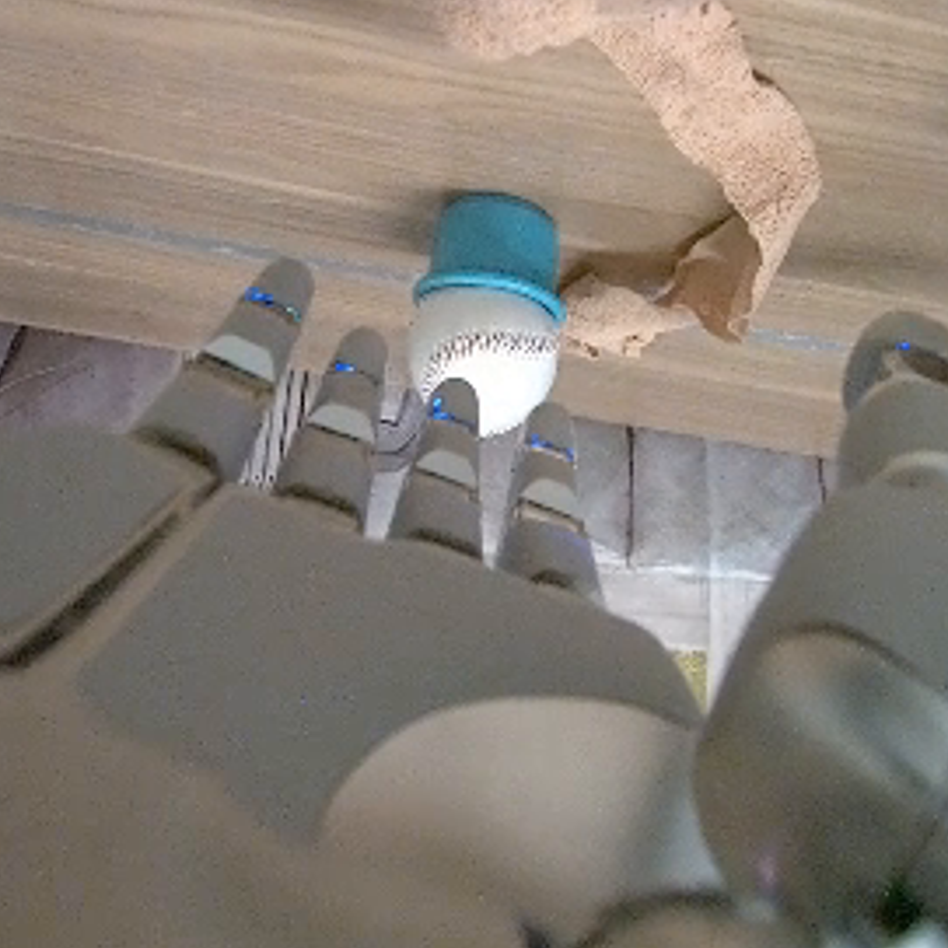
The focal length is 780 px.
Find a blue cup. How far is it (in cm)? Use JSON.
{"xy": [494, 250], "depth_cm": 35.3}
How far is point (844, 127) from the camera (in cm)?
28.9
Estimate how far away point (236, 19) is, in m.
0.275
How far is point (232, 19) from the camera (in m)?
0.275
